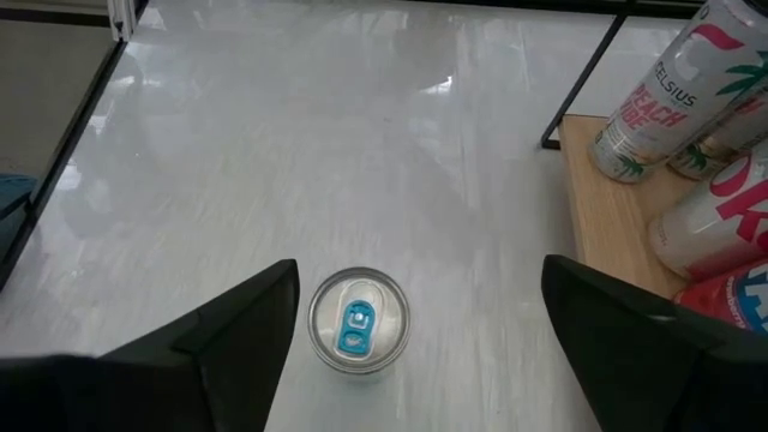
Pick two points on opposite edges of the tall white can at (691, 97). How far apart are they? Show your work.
Real size ≈ 5.7 cm
Opposite edges: (653, 65), (720, 122)
Apparent size = √((720 - 653)² + (122 - 65)²) = 88 px
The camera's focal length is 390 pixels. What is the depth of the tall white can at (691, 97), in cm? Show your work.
Distance = focal length × real size / apparent size = 390 × 5.7 / 88 = 25.3 cm
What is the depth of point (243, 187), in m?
0.380
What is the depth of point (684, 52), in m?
0.244
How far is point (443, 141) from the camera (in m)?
0.414
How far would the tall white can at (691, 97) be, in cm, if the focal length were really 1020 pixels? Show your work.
Distance = focal length × real size / apparent size = 1020 × 5.7 / 88 = 66.1 cm
